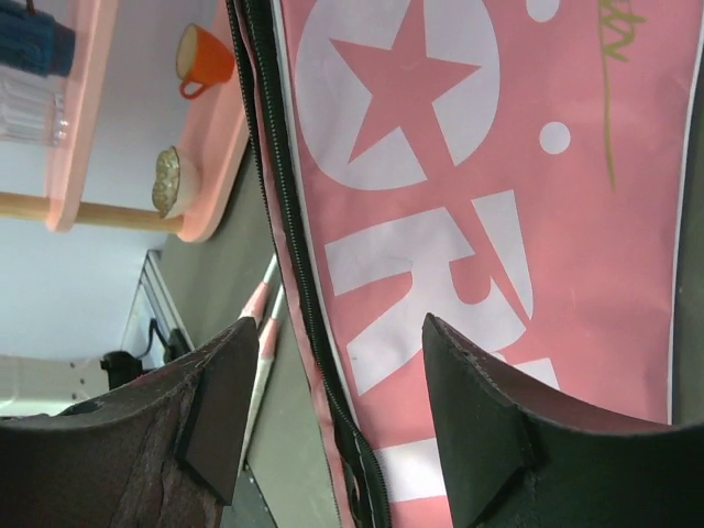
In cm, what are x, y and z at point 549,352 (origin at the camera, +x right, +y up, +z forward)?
(10.7, -4.6, 23.1)

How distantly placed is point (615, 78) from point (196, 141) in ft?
1.772

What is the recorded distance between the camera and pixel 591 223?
0.748 ft

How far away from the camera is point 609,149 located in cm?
22.6

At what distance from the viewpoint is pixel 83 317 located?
0.833 m

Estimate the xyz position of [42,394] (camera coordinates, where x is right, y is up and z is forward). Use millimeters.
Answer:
(-316, -129, 435)

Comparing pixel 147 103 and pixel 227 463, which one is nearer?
pixel 227 463

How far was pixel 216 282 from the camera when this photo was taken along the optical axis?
1.994ft

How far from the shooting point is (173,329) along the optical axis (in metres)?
0.696

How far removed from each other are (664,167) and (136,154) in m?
0.731

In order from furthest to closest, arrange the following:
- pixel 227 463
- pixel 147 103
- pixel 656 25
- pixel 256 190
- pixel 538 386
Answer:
pixel 147 103, pixel 256 190, pixel 656 25, pixel 227 463, pixel 538 386

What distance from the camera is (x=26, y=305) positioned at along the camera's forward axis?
0.758m

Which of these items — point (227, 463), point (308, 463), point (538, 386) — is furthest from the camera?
point (308, 463)

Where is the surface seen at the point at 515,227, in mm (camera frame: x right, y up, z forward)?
(89, 22, 233)

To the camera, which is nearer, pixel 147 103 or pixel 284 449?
pixel 284 449

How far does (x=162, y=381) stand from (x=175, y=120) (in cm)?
72.6

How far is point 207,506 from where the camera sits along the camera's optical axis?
0.335 ft

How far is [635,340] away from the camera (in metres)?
0.226

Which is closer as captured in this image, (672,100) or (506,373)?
(506,373)

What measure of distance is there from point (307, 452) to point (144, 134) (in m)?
0.568

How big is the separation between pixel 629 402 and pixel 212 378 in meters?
0.222

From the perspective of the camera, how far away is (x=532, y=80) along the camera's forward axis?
22.4 cm
